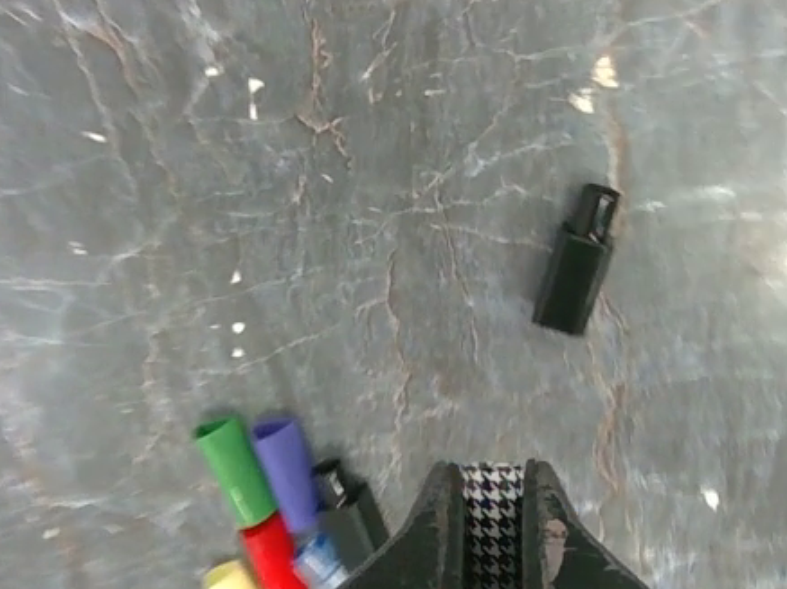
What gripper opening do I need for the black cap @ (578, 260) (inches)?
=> 0.5in
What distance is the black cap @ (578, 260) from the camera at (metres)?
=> 0.173m
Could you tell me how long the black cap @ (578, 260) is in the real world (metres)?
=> 0.034m
